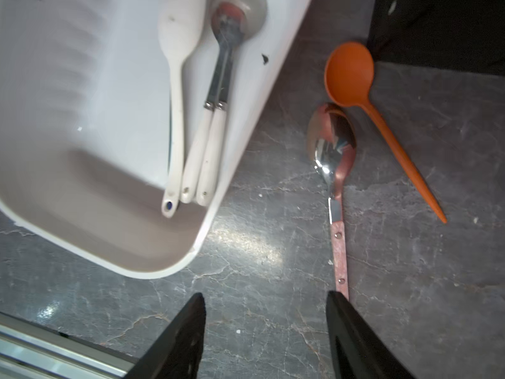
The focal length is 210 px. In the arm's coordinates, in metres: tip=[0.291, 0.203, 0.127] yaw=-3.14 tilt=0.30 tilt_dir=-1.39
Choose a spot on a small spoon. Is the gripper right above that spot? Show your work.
Small spoon: pixel (331, 139)
Spot straight below the gripper: (273, 219)
Offset right in the picture ≈ 0.050 m
Offset up in the picture ≈ 0.072 m
Picture right, in the arm's axes = (cos(yaw), sin(yaw)) = (cos(-3.14), sin(-3.14)) = (-1.000, -0.002)
Picture up, in the arm's axes = (-sin(yaw), cos(yaw)) = (0.002, -1.000)
Move = offset right × picture right + offset up × picture up = 0.050 × (-1.000, -0.002) + 0.072 × (0.002, -1.000) = (-0.050, -0.072) m
New position = tip + move = (0.291, 0.203) + (-0.050, -0.072) = (0.241, 0.131) m
Distance to move = √((-0.050)² + (-0.072)²) = 0.088 m
Lined up (within 0.02 m)? 0.088 ≥ 0.02, so no
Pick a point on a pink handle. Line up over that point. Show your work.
Pink handle: pixel (337, 230)
Spot straight below the gripper: (273, 219)
Offset right in the picture ≈ 0.060 m
Offset up in the picture ≈ -0.005 m
Picture right, in the arm's axes = (cos(yaw), sin(yaw)) = (cos(-3.14), sin(-3.14)) = (-1.000, -0.002)
Picture up, in the arm's axes = (-sin(yaw), cos(yaw)) = (0.002, -1.000)
Move = offset right × picture right + offset up × picture up = 0.060 × (-1.000, -0.002) + (-0.005) × (0.002, -1.000) = (-0.060, 0.005) m
New position = tip + move = (0.291, 0.203) + (-0.060, 0.005) = (0.231, 0.208) m
Distance to move = √((-0.060)² + 0.005²) = 0.060 m
Lined up before the move (within 0.02 m)? 0.060 ≥ 0.02, so no
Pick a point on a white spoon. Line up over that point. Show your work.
White spoon: pixel (181, 12)
Spot straight below the gripper: (273, 219)
Offset right in the picture ≈ -0.070 m
Offset up in the picture ≈ 0.156 m
Picture right, in the arm's axes = (cos(yaw), sin(yaw)) = (cos(-3.14), sin(-3.14)) = (-1.000, -0.002)
Picture up, in the arm's axes = (-sin(yaw), cos(yaw)) = (0.002, -1.000)
Move = offset right × picture right + offset up × picture up = -0.070 × (-1.000, -0.002) + 0.156 × (0.002, -1.000) = (0.070, -0.156) m
New position = tip + move = (0.291, 0.203) + (0.070, -0.156) = (0.361, 0.047) m
Distance to move = √(0.070² + (-0.156)²) = 0.171 m
Lined up before the move (within 0.02 m)? 0.171 ≥ 0.02, so no
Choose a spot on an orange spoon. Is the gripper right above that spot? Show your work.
Orange spoon: pixel (350, 67)
Spot straight below the gripper: (273, 219)
Offset right in the picture ≈ 0.060 m
Offset up in the picture ≈ 0.124 m
Picture right, in the arm's axes = (cos(yaw), sin(yaw)) = (cos(-3.14), sin(-3.14)) = (-1.000, -0.002)
Picture up, in the arm's axes = (-sin(yaw), cos(yaw)) = (0.002, -1.000)
Move = offset right × picture right + offset up × picture up = 0.060 × (-1.000, -0.002) + 0.124 × (0.002, -1.000) = (-0.060, -0.124) m
New position = tip + move = (0.291, 0.203) + (-0.060, -0.124) = (0.231, 0.079) m
Distance to move = √((-0.060)² + (-0.124)²) = 0.138 m
Lined up (within 0.02 m)? 0.138 ≥ 0.02, so no
